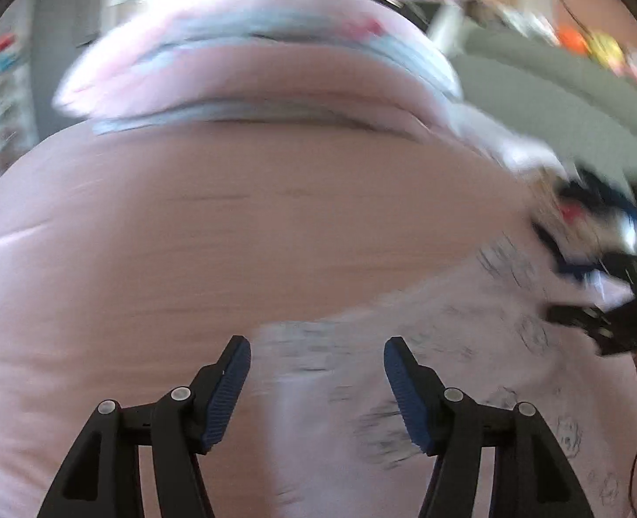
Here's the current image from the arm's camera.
Operator: What distance is the pink bedsheet at [189, 242] from the camera at, in cm? Round it. Answer in JSON.
Robot: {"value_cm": 18}
Operator: What distance is the pale pink garment at [431, 356] from the camera at, in cm? Round it. Answer in JSON.
Robot: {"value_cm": 13}
Operator: What distance is the spot at [122, 280] from the camera at, in cm? Round it. Answer in JSON.
Robot: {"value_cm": 15}
